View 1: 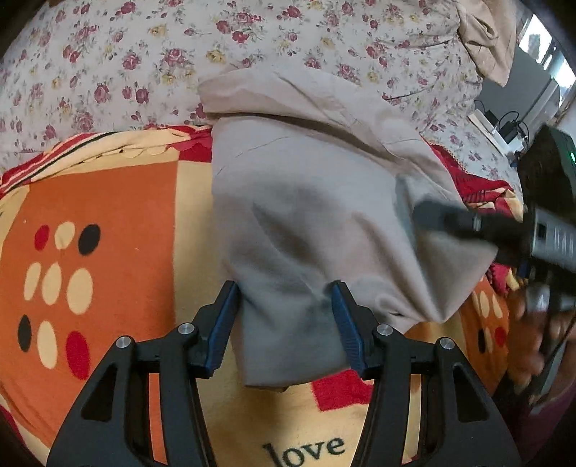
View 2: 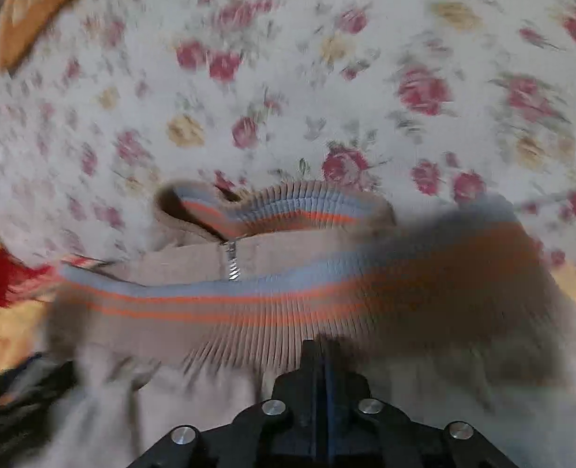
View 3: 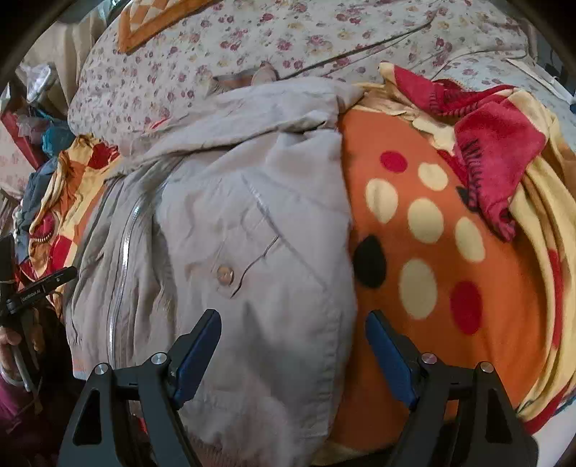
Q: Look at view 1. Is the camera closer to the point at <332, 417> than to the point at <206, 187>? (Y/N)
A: Y
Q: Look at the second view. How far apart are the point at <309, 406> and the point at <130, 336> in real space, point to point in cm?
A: 11.3
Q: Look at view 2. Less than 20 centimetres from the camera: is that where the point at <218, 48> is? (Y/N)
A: Y
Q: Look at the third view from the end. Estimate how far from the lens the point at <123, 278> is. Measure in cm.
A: 13.4
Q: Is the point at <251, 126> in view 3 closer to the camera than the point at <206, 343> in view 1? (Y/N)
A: N
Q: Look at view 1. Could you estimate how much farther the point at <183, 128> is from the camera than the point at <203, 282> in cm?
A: 10.1
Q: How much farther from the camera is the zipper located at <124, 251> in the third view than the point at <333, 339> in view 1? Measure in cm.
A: 5.2
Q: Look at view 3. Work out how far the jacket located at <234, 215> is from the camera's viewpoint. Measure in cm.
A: 15.3
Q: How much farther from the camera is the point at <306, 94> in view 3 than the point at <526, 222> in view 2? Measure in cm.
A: 8.4
